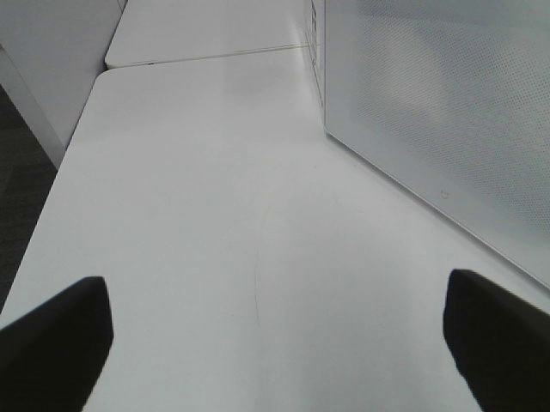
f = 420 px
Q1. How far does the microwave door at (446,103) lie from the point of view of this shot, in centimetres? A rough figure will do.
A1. 36 centimetres

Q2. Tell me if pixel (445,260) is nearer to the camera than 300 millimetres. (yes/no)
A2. No

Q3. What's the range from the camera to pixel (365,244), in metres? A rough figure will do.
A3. 0.43 metres

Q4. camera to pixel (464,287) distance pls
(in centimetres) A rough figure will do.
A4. 11 centimetres

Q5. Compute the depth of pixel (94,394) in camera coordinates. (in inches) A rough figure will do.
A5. 14 inches

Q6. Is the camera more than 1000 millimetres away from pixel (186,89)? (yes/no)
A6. No

